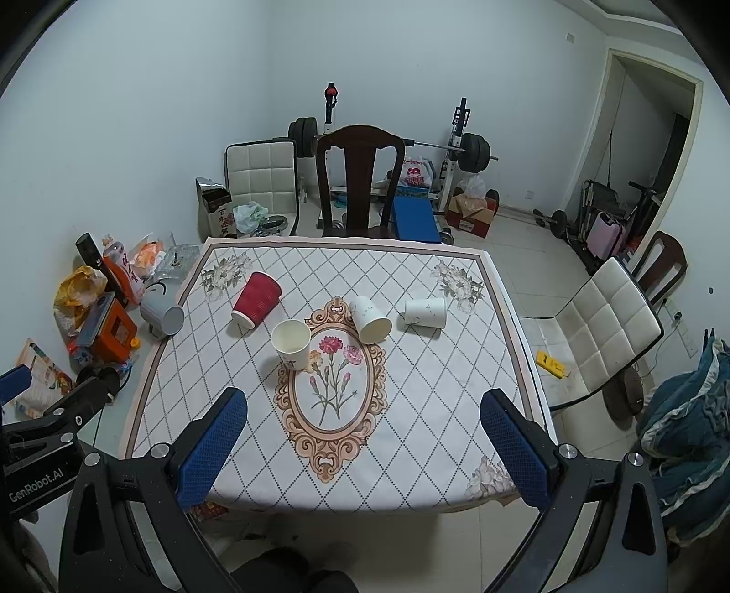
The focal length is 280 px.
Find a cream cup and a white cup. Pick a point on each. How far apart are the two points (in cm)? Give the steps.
Cream cup: at (291, 342), depth ≈ 50.1 cm
White cup: at (371, 319), depth ≈ 53.7 cm
Offset in the image plane ≈ 15.2 cm
Depth offset = 53.7 − 50.1 = 3.6 cm
Distance = √(offset in the image plane² + depth offset²) = √(15.2² + 3.6²) = 15.6 cm
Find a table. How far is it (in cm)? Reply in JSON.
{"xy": [456, 365], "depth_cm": 55.2}
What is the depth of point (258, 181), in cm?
130.9
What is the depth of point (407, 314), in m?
0.585
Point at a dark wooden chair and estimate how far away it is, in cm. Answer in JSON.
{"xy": [358, 183], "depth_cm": 124.1}
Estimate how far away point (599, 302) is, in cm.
79.2
